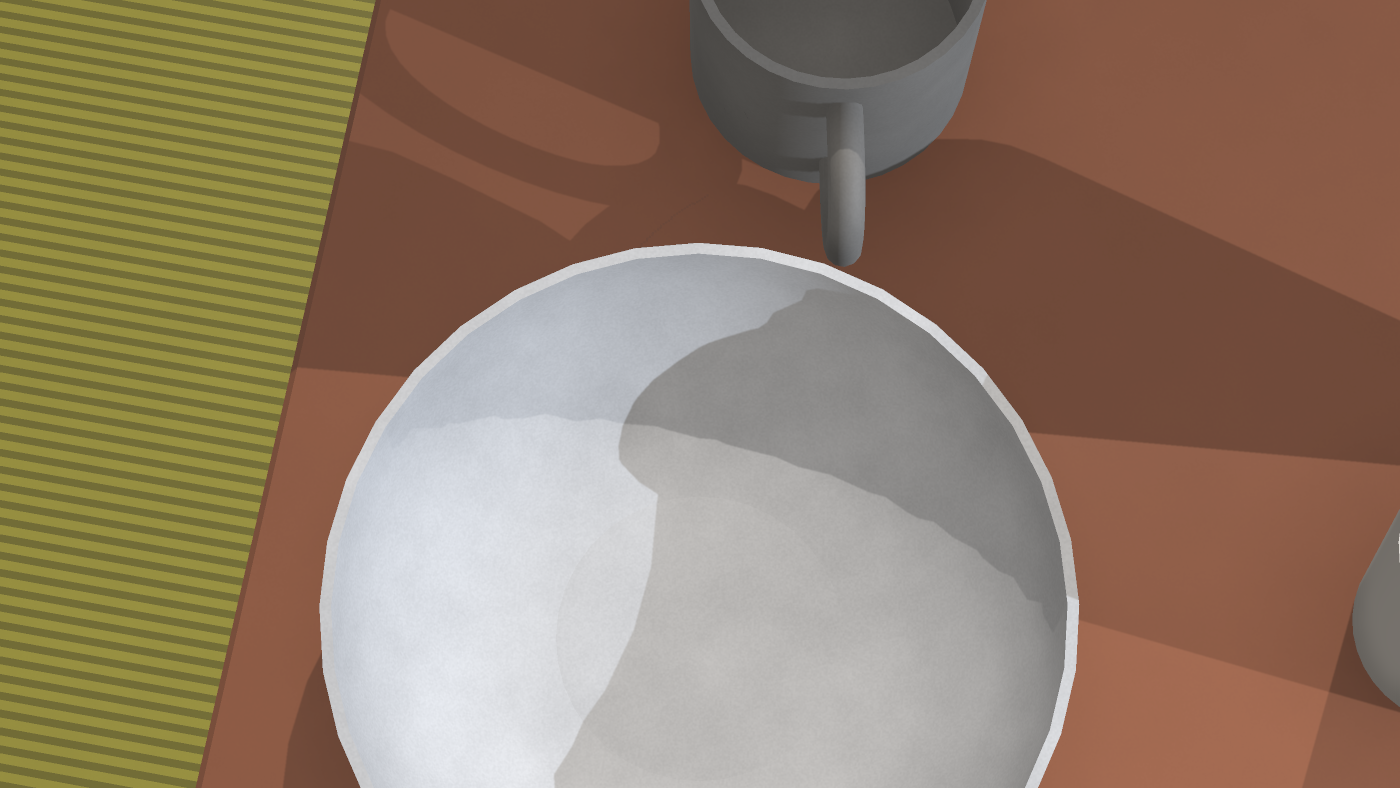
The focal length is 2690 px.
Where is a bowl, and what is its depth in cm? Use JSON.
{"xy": [699, 545], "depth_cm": 74.7}
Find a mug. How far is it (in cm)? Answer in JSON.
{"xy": [832, 110], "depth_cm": 71.4}
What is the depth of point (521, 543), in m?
0.744
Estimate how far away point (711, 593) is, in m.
0.743
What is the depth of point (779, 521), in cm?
74.8
